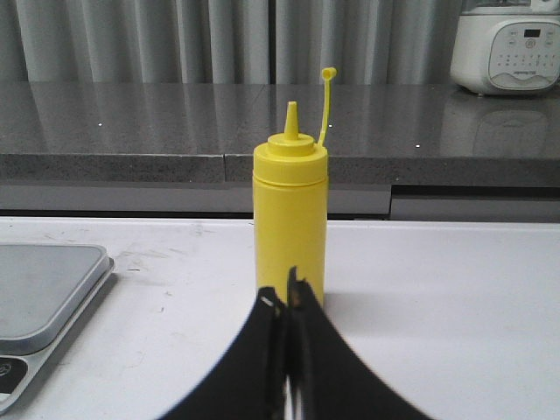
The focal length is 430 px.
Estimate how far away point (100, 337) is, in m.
0.383
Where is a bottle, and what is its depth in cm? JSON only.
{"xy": [290, 211], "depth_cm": 33.3}
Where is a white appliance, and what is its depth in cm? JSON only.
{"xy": [509, 48], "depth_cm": 86.0}
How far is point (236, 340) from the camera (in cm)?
8.5
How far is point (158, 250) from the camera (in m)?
0.525
